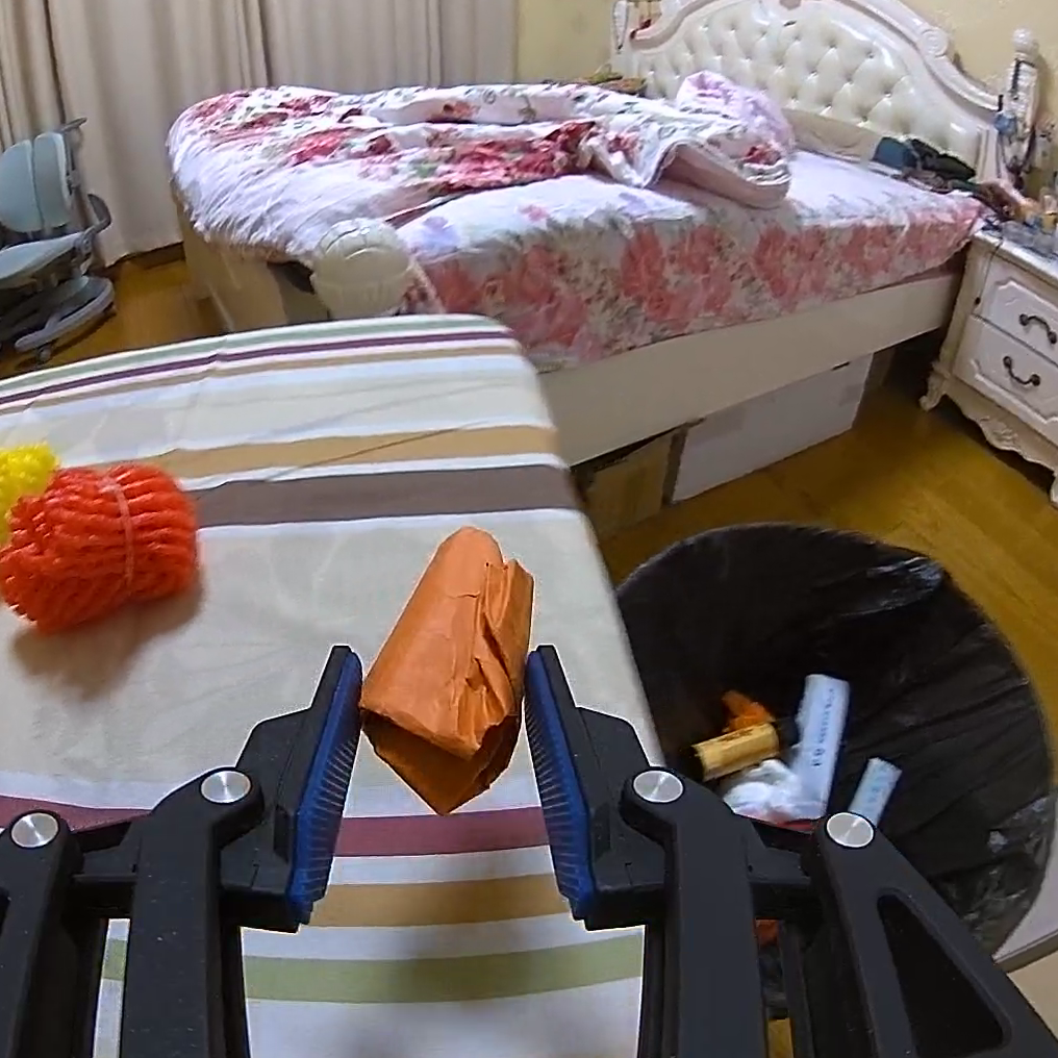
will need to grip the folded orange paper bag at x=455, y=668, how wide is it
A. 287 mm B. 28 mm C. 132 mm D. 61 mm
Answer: B
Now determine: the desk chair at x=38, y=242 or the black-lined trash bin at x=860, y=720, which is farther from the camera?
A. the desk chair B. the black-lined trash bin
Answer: A
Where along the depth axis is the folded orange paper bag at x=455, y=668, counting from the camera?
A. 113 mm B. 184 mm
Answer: A
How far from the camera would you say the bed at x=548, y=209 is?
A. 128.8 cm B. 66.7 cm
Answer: B
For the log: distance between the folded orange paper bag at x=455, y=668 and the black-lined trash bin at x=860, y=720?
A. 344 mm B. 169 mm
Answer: A
